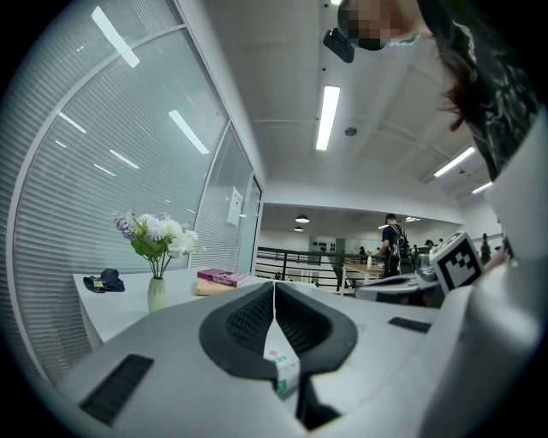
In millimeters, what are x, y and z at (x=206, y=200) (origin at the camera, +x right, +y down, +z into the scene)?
(-628, -174, 1134)

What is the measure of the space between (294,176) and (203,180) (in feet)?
9.017

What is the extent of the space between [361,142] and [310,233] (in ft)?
10.177

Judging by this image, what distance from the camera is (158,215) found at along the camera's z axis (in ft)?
2.126

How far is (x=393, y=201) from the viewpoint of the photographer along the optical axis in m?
2.875

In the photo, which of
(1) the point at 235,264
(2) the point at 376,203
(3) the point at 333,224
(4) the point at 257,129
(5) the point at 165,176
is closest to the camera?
(5) the point at 165,176

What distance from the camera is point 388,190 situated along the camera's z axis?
2.955 meters

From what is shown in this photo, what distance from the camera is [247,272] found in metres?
2.664

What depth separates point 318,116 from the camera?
2137 mm

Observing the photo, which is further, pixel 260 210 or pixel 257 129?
pixel 260 210

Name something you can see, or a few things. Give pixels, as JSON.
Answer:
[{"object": "pack", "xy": [282, 364]}]

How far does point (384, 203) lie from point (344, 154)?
1.767m

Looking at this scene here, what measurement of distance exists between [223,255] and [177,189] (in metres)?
0.993

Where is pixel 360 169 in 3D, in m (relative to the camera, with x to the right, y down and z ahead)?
(2.487, -1.420, 3.187)

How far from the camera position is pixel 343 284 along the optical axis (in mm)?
2574

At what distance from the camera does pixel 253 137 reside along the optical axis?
2.183 meters

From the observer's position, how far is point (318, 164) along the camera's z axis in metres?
3.373

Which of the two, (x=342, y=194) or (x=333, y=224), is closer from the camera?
(x=342, y=194)
